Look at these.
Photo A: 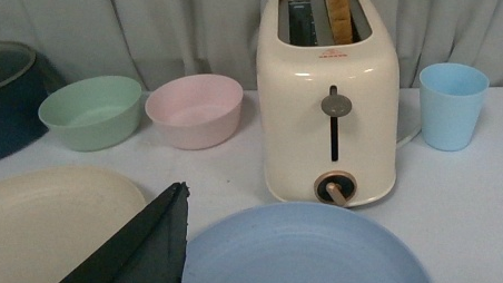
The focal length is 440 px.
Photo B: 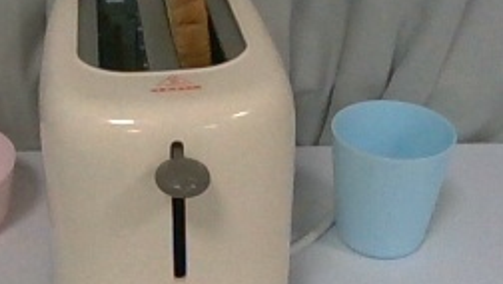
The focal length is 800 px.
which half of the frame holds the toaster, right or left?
left
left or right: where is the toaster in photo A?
right
